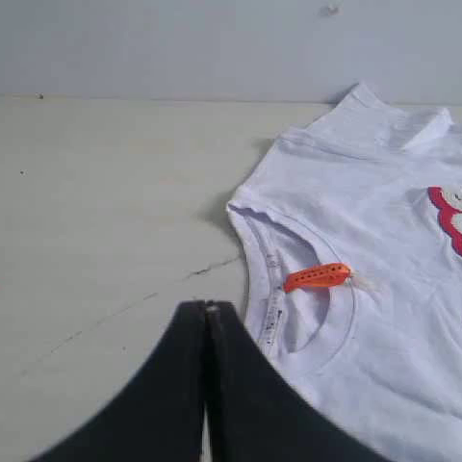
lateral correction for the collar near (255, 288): right
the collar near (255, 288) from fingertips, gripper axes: 3.9 cm to the right, then 11.3 cm down, then 22.0 cm forward
